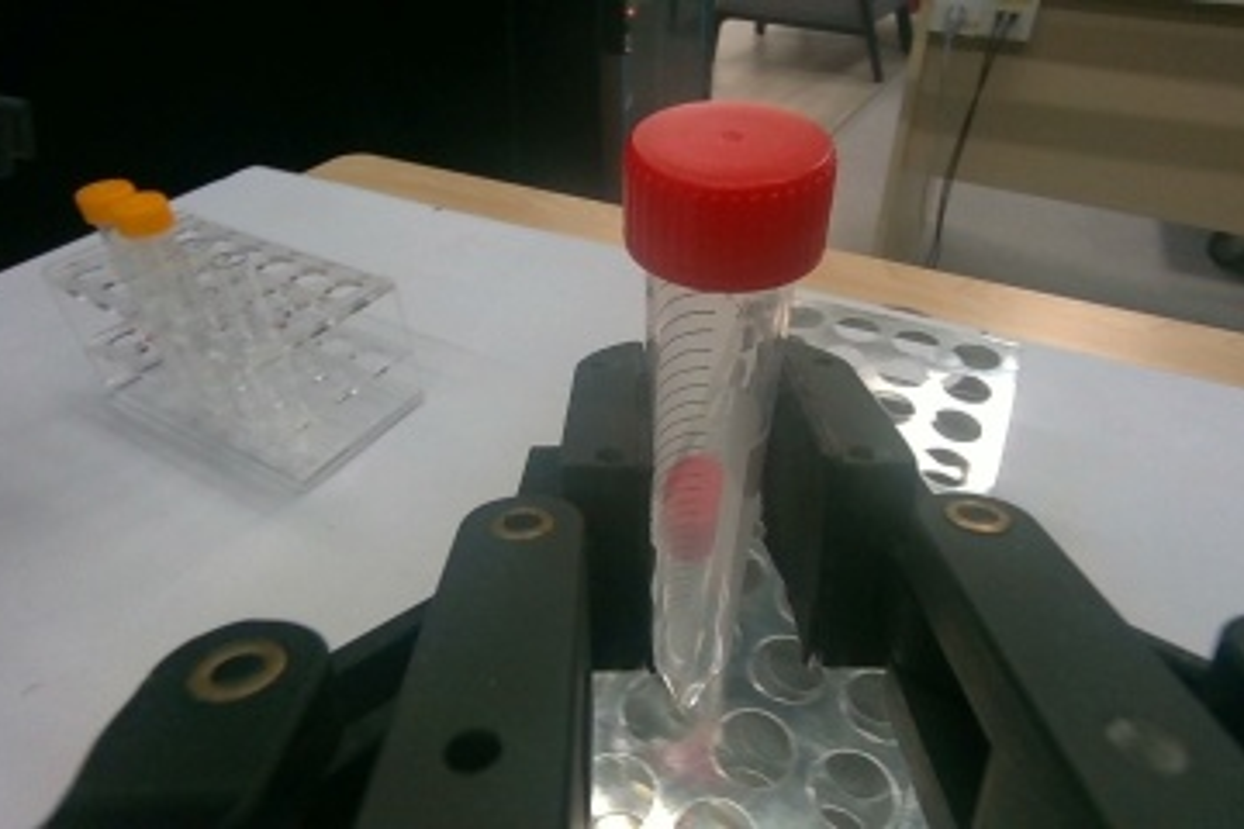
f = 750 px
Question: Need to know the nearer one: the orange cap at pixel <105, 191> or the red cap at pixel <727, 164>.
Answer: red cap

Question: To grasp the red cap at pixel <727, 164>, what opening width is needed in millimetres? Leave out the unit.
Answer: 18

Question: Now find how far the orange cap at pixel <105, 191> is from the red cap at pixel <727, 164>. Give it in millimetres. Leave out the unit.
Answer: 344

